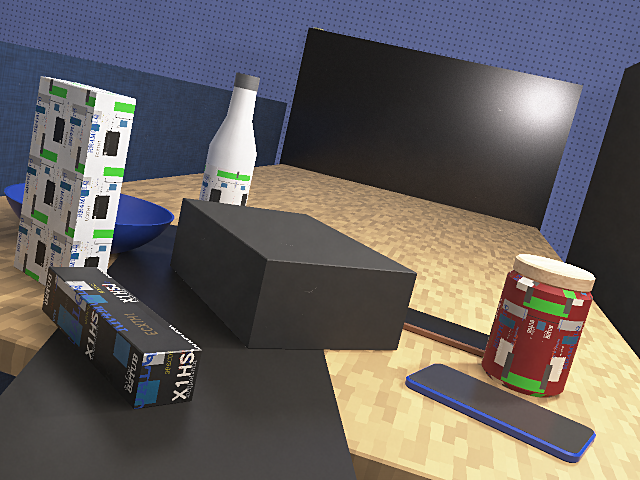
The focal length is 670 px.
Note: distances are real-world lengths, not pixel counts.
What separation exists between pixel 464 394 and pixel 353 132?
1728 millimetres

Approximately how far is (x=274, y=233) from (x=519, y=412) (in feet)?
0.932

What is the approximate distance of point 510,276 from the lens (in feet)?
2.083

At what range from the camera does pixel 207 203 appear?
2.458ft

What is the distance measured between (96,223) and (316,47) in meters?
1.743

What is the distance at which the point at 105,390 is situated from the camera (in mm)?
445

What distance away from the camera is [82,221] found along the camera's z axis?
58.3cm

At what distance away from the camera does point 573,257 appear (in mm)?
2043

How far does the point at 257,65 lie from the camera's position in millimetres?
3662

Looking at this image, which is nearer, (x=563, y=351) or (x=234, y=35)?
(x=563, y=351)

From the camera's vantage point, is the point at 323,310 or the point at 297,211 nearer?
the point at 323,310

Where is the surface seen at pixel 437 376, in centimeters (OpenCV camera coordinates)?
(10.5, 12.2, 59.5)

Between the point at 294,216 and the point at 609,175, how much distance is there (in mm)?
1355

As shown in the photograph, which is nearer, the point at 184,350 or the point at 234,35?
the point at 184,350

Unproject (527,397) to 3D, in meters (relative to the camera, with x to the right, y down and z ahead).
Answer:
(0.193, 0.146, 0.619)

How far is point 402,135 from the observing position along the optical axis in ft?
7.189

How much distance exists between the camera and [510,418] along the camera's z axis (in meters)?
0.539
